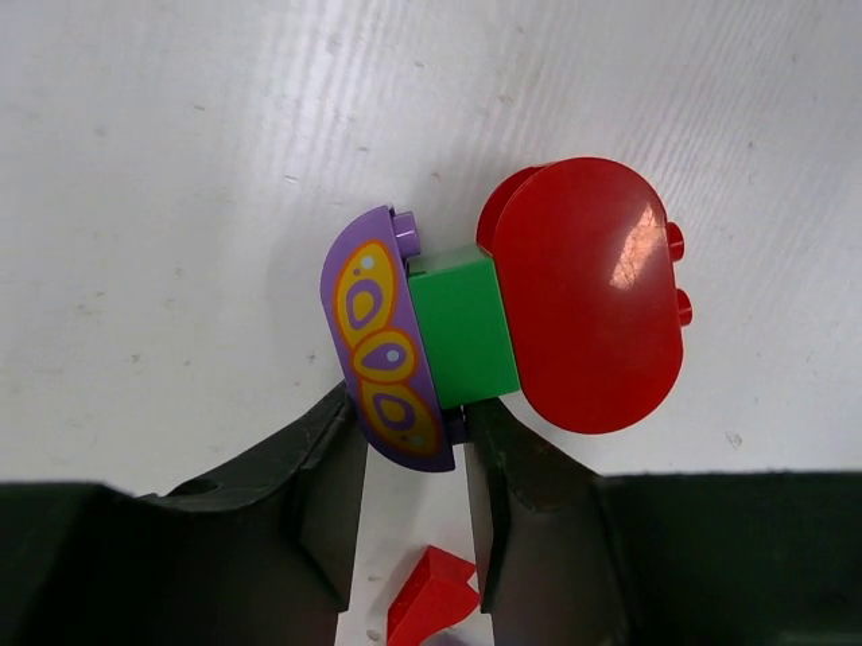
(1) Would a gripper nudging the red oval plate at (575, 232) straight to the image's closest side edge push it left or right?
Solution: right
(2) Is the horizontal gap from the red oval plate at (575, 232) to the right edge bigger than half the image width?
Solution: no
